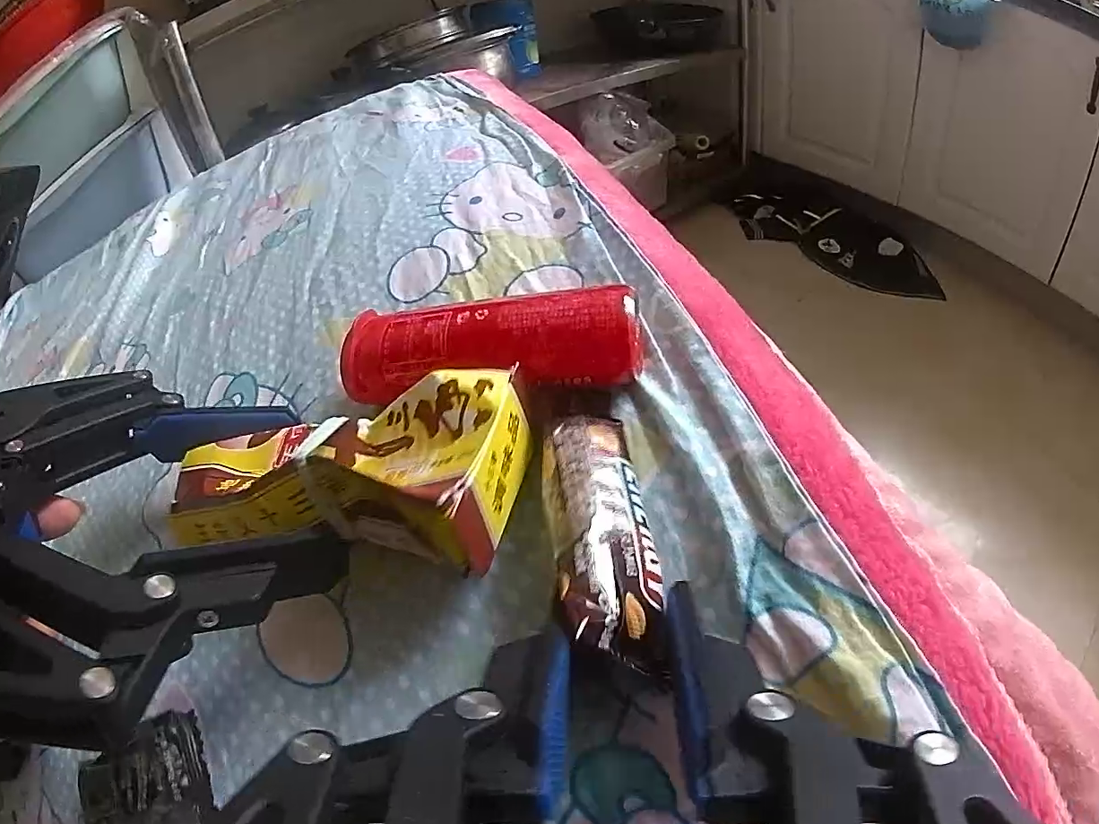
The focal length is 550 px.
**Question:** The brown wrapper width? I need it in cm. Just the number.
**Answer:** 2.2

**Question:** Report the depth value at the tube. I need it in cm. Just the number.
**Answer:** 14.9

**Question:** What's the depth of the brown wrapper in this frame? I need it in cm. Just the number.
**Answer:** 12.0

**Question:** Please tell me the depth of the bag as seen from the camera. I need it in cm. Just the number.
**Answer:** 12.2

